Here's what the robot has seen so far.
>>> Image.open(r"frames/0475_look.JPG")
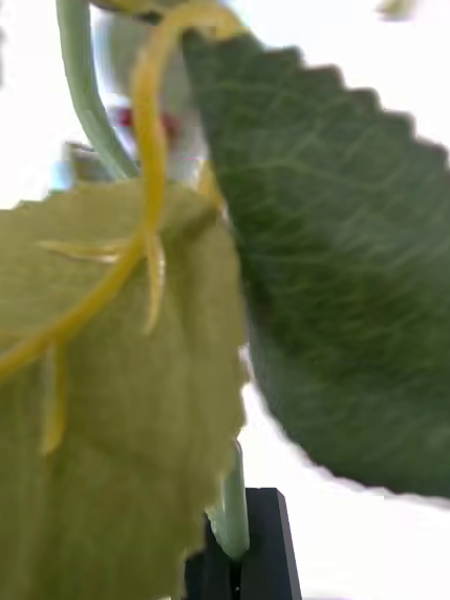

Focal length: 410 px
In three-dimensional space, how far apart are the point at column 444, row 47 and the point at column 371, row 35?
52 mm
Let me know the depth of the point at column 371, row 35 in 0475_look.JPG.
292 mm
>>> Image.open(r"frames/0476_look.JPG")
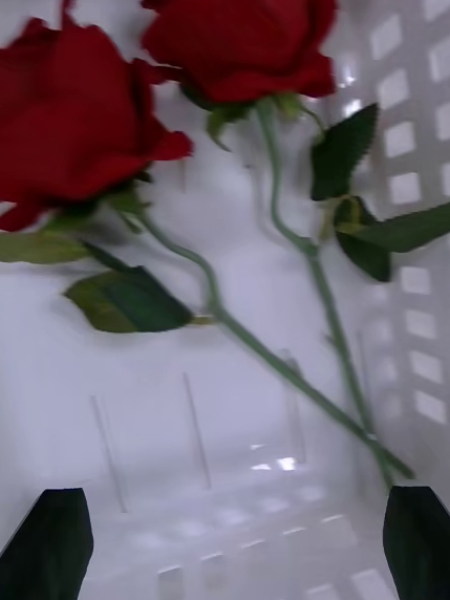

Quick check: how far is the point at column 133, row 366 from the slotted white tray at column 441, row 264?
170 mm
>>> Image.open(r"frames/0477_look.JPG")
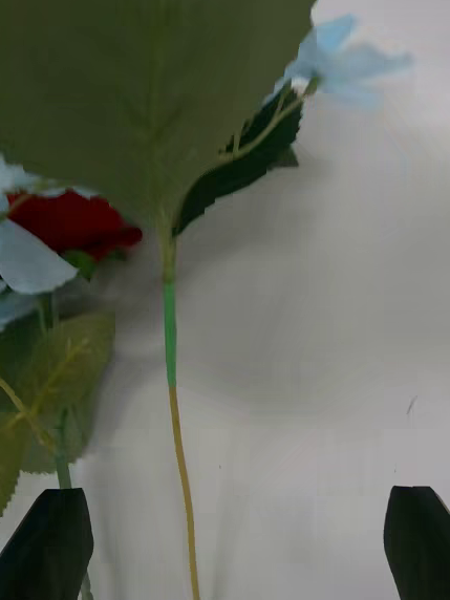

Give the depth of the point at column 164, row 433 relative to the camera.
203 mm
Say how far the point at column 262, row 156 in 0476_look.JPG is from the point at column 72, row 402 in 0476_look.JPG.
169 mm
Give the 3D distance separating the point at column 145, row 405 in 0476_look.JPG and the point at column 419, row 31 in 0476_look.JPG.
230 mm
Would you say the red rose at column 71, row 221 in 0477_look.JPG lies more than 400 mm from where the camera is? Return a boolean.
false
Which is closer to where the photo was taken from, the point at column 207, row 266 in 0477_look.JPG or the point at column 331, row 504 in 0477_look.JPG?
the point at column 331, row 504 in 0477_look.JPG
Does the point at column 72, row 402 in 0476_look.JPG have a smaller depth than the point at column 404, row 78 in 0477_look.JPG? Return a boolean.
false
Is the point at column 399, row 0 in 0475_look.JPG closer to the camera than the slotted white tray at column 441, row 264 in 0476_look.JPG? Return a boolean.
false
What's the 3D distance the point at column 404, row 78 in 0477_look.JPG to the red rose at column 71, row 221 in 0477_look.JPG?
166 mm
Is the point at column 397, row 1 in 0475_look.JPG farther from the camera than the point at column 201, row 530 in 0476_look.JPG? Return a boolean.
true
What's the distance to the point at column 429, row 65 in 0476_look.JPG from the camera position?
186 mm
